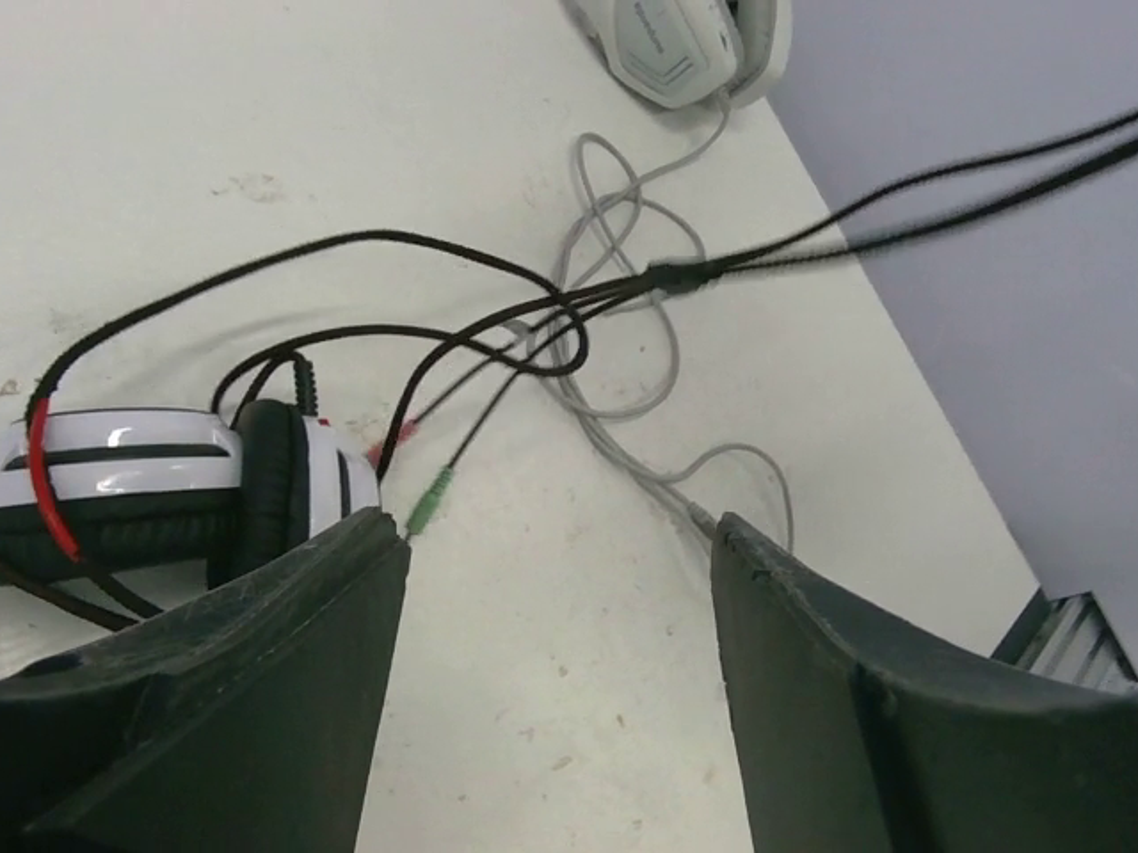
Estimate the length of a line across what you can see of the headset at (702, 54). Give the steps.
Physical size ≈ 14.6 cm
Endpoints: (603, 54), (788, 54)
Apparent size = 788 − 603 = 185 px
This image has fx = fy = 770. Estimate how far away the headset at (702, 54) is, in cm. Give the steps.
Distance = focal length × physical size / apparent size = 770 × 14.6 / 185 = 60.8 cm
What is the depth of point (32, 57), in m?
0.36
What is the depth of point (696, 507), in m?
0.49
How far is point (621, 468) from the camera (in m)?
0.47
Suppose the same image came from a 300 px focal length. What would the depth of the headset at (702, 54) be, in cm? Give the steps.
Distance = focal length × physical size / apparent size = 300 × 14.6 / 185 = 23.7 cm
